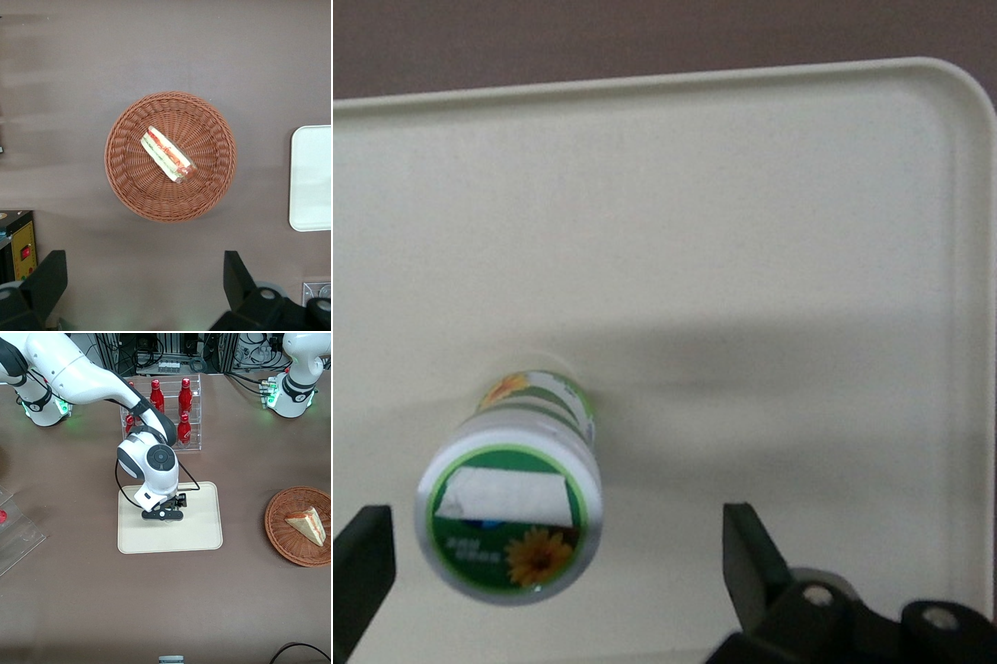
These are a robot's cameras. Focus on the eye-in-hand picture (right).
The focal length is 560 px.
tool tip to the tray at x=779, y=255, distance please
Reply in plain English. Straight-line range from the fingertips to the tray at x=779, y=255: 14.2 cm.
